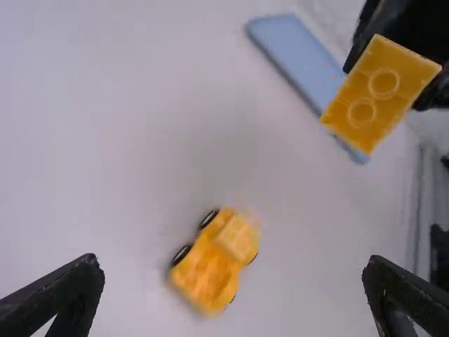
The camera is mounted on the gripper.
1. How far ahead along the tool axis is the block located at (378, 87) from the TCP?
0.05 metres from the fingertips.
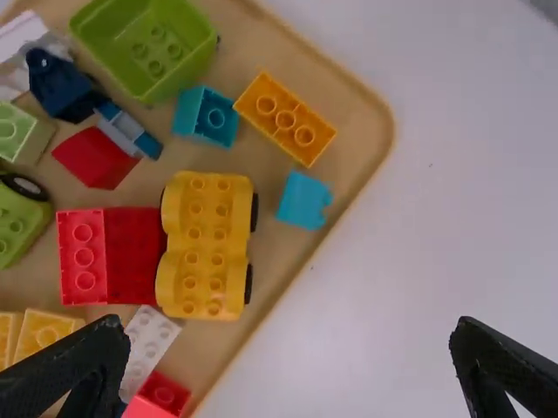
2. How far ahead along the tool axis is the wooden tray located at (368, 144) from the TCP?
0.17 metres from the fingertips.
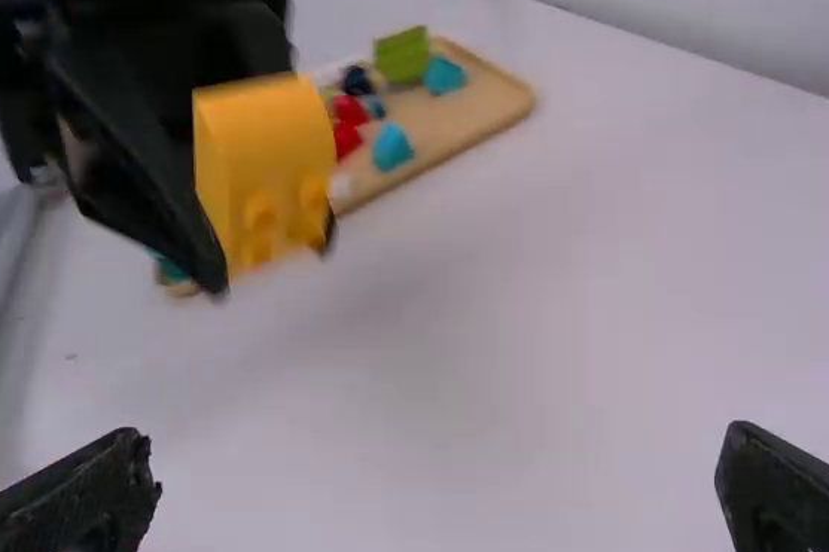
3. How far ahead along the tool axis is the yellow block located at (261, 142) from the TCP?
0.07 metres from the fingertips.
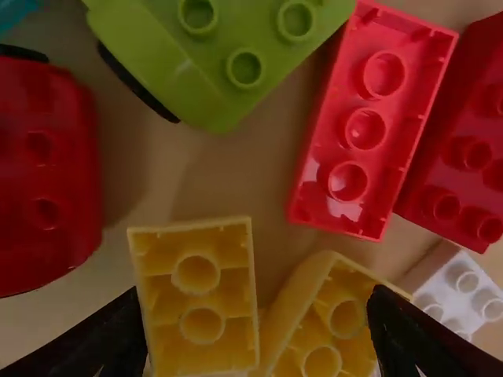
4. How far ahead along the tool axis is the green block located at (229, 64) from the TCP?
0.01 metres from the fingertips.
